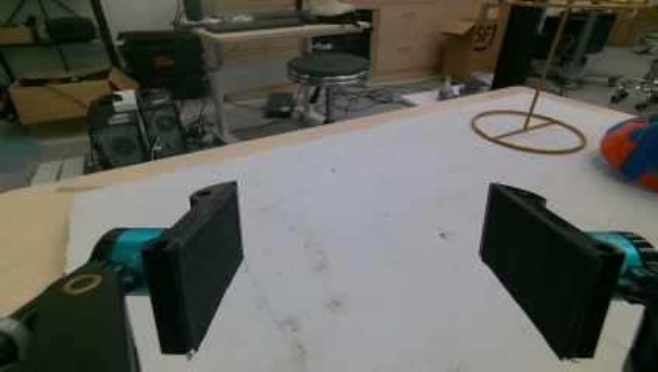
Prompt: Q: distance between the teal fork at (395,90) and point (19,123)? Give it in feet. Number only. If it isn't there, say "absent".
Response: absent

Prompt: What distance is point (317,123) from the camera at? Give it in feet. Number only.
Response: 6.9

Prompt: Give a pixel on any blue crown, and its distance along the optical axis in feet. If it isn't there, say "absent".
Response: absent

